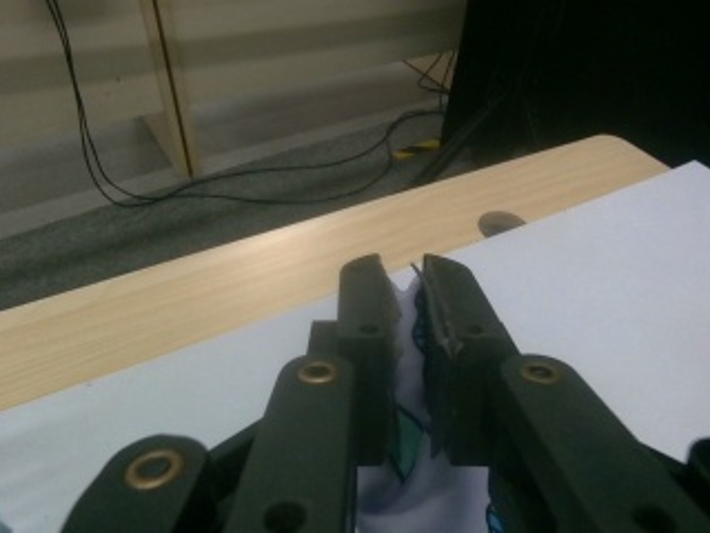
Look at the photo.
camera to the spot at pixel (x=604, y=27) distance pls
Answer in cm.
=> 115.0 centimeters
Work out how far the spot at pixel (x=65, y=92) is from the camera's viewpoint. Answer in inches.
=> 43.5 inches
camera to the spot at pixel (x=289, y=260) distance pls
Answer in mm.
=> 394 millimeters
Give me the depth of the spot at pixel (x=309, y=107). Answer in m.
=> 1.830 meters
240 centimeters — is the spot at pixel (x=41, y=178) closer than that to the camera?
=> yes
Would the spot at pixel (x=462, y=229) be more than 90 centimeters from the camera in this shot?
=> no
